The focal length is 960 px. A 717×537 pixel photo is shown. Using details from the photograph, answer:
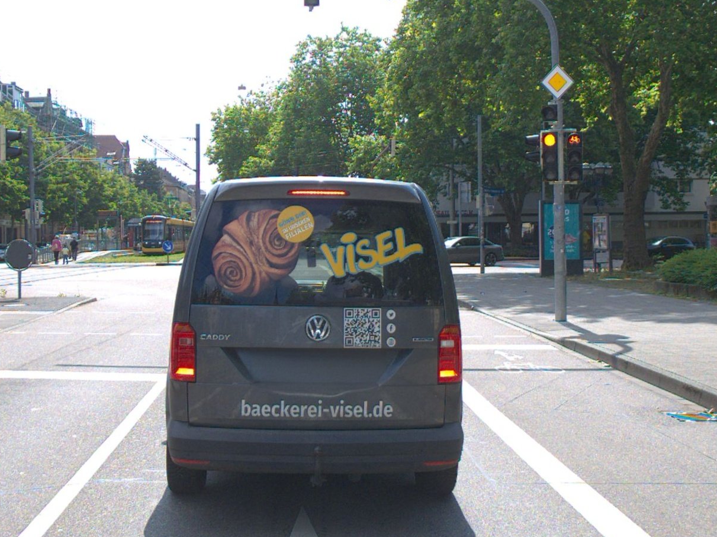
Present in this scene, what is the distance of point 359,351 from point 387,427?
1.32 feet

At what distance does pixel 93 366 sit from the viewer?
430 inches

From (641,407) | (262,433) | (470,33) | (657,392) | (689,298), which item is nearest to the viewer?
(262,433)

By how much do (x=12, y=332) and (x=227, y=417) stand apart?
10.2m

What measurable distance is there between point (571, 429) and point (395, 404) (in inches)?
133

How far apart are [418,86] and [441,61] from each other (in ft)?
4.44

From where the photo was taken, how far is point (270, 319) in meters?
5.00

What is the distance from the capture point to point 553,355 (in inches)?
495

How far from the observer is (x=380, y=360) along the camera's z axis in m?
5.06

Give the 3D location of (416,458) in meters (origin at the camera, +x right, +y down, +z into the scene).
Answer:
(0.29, 0.92, 4.92)

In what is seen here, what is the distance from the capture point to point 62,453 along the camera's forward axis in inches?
263

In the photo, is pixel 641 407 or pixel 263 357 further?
pixel 641 407

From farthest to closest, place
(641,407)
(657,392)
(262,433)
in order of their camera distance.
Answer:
1. (657,392)
2. (641,407)
3. (262,433)

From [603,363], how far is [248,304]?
794 centimetres

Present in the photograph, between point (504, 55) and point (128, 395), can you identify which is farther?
point (504, 55)

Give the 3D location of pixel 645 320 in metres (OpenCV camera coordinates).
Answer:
(4.78, 0.82, 16.21)

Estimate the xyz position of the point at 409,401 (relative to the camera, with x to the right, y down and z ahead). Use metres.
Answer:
(0.26, 0.66, 5.03)

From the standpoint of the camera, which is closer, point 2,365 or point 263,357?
point 263,357

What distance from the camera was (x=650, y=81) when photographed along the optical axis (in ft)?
129

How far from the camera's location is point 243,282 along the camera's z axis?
4992mm

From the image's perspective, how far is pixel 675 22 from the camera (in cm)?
2740

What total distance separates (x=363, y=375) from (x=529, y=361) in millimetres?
7218

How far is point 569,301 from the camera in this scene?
20593 millimetres
